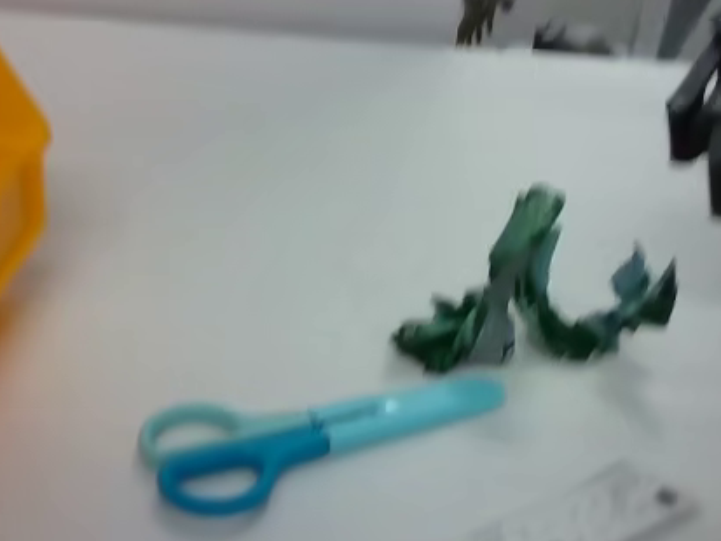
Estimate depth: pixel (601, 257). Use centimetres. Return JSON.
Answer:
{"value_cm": 46.5}
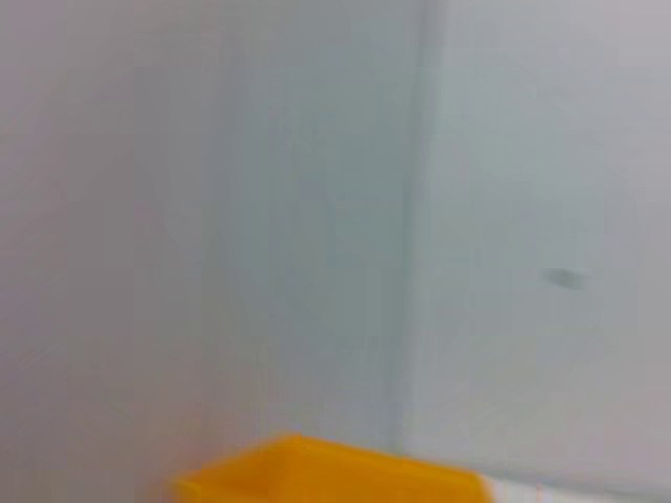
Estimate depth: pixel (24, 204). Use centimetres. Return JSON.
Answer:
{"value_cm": 38.8}
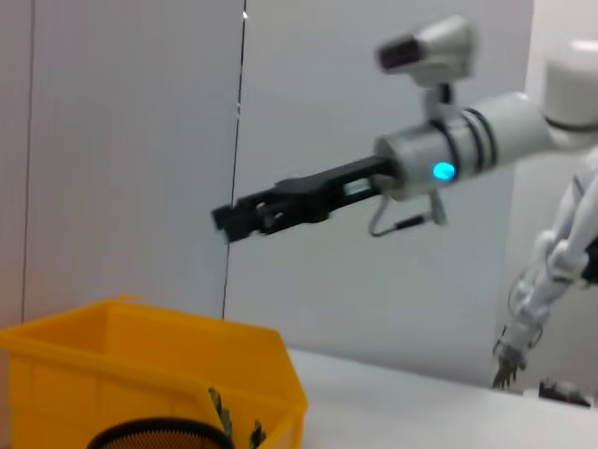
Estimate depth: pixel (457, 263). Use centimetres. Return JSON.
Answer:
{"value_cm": 80.1}
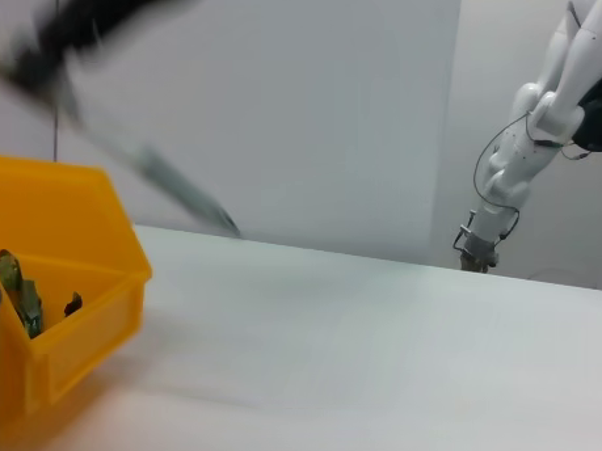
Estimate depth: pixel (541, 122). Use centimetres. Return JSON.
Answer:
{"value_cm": 193.3}
